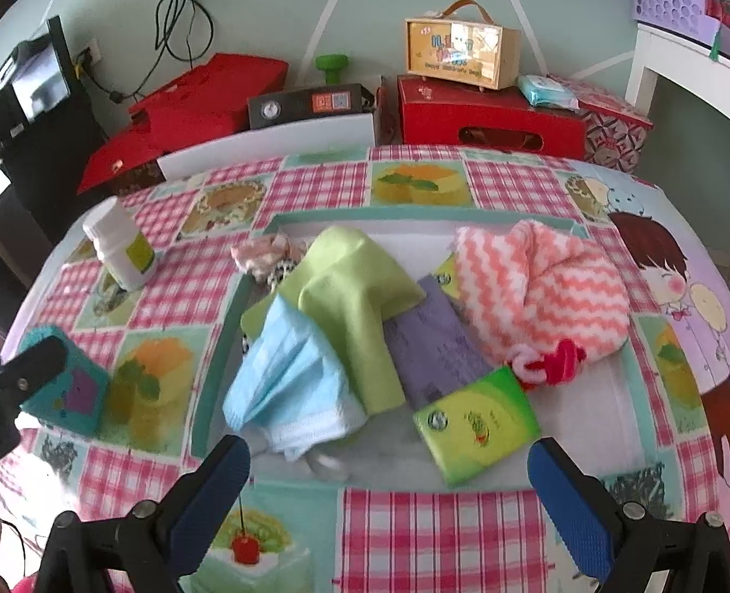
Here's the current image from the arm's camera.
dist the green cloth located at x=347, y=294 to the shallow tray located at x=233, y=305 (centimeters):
11.8
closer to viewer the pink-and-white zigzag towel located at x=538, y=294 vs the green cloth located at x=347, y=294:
green cloth
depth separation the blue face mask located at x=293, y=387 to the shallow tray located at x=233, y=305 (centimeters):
7.9
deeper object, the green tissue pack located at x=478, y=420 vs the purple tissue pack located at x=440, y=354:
purple tissue pack
